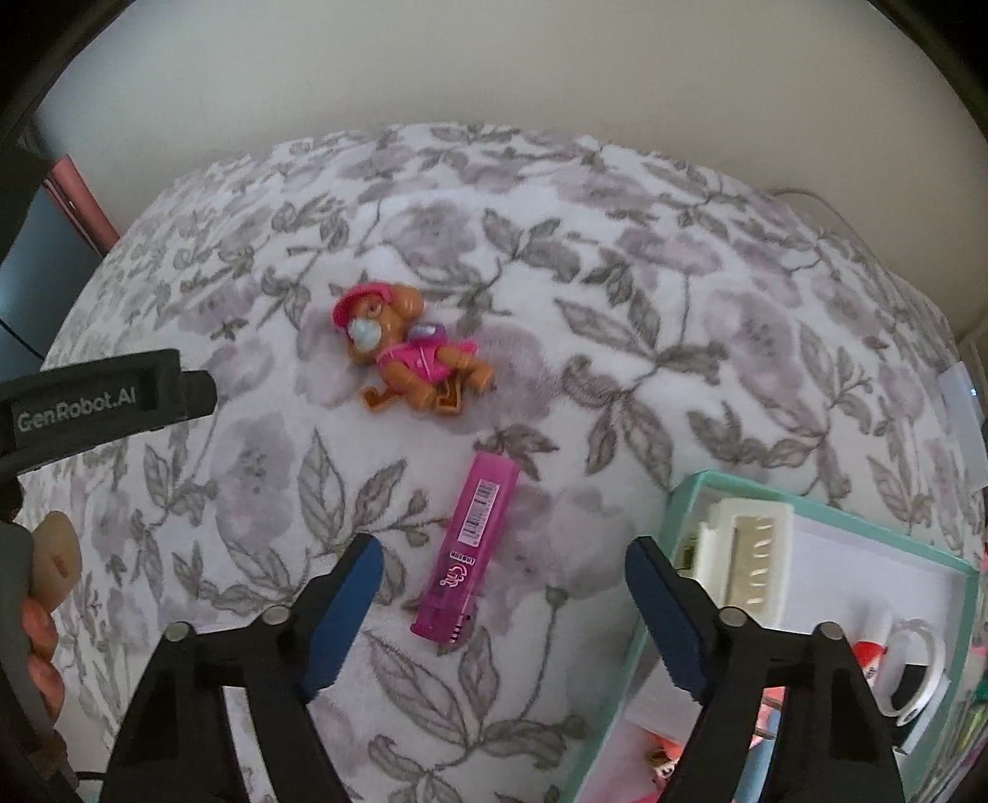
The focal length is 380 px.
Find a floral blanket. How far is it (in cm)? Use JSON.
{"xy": [618, 297], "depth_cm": 19.4}
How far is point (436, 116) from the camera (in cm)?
30.8
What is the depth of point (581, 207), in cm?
22.5
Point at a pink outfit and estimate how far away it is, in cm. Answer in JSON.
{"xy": [411, 359], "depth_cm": 16.1}
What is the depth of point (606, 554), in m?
0.15
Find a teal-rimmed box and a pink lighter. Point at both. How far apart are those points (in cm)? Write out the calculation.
Teal-rimmed box: at (686, 495), depth ≈ 12.8 cm
Pink lighter: at (467, 547), depth ≈ 14.3 cm
Gap across the image ≈ 8.5 cm
Depth gap = 14.3 − 12.8 = 1.5 cm
Distance = √(gap across the image² + depth gap²) = √(8.5² + 1.5²) = 8.6 cm
